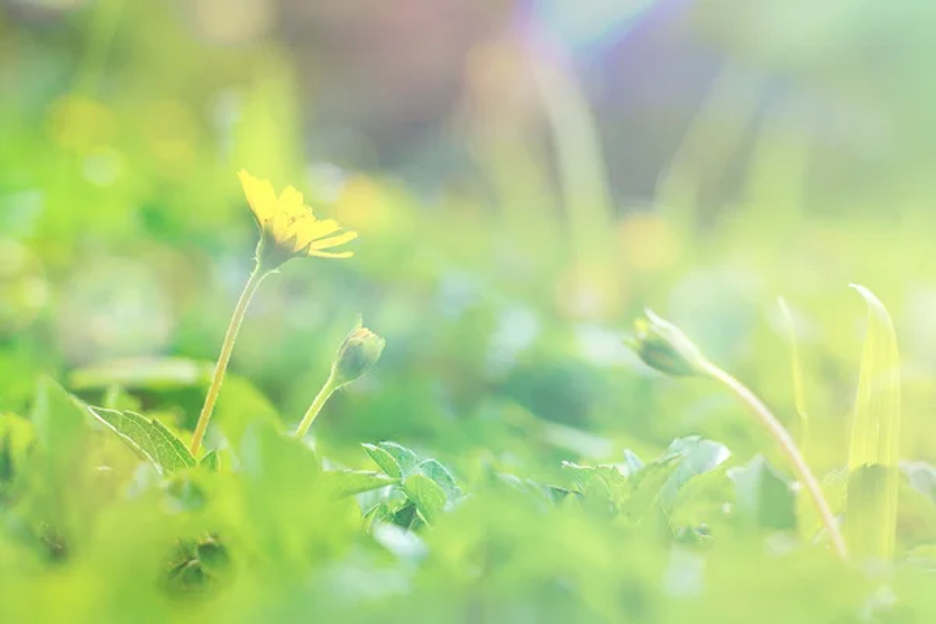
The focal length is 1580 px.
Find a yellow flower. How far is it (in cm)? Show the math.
Position in the image: (289, 225)
Endpoints: (237, 173), (350, 256)
Size in the image = sqrt((350 - 237)^2 + (256 - 173)^2) = 140 px
Real size ≈ 2.5 cm
Distance from the camera = focal length * real size / size in the image = 1580 * 2.5 / 140 = 28.2 cm
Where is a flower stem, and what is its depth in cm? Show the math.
Position in the image: (787, 451)
Endpoints: (707, 362), (847, 557)
Size in the image = sqrt((847 - 707)^2 + (557 - 362)^2) = 240 px
Real size ≈ 4.1 cm
Distance from the camera = focal length * real size / size in the image = 1580 * 4.1 / 240 = 27.0 cm
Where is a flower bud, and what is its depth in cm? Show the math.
Position in the image: (665, 347)
Endpoints: (634, 325), (705, 373)
Size in the image = sqrt((705 - 634)^2 + (373 - 325)^2) = 86 px
Real size ≈ 1.6 cm
Distance from the camera = focal length * real size / size in the image = 1580 * 1.6 / 86 = 29.4 cm
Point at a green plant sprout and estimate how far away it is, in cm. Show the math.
Position in the image: (694, 362)
Endpoints: (638, 319), (847, 553)
Size in the image = sqrt((847 - 638)^2 + (553 - 319)^2) = 314 px
Real size ≈ 5.7 cm
Distance from the camera = focal length * real size / size in the image = 1580 * 5.7 / 314 = 28.7 cm
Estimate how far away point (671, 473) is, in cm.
26.7
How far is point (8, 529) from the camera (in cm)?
23.5
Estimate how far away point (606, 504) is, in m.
0.263
